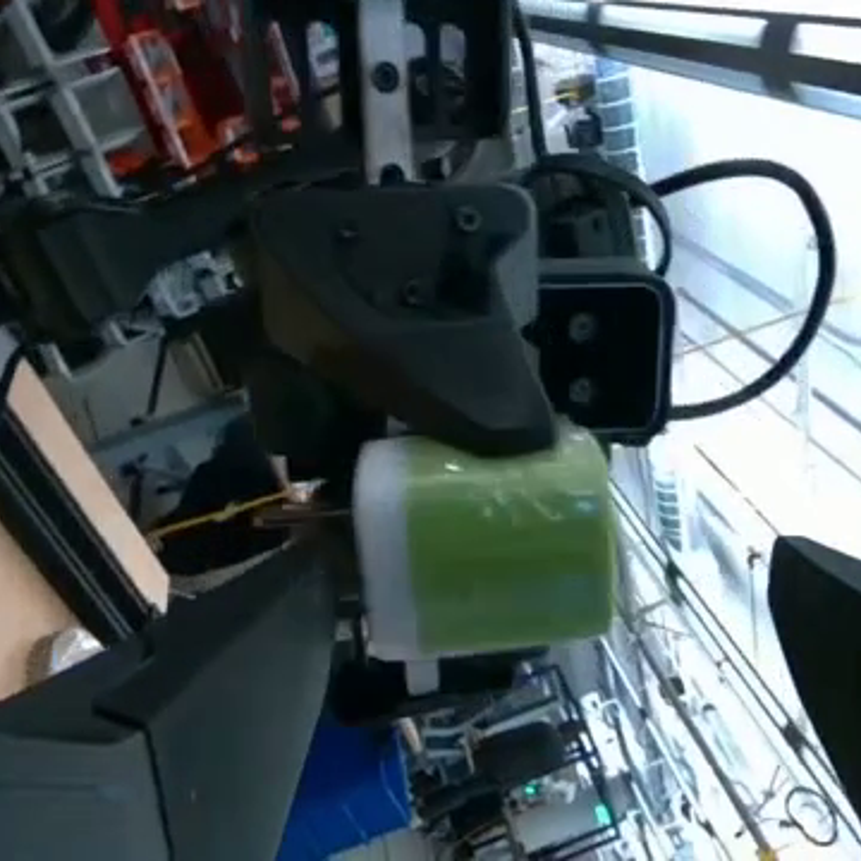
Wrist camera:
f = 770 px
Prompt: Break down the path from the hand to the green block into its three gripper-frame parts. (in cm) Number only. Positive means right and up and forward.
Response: [-0.9, +1.0, -0.9]

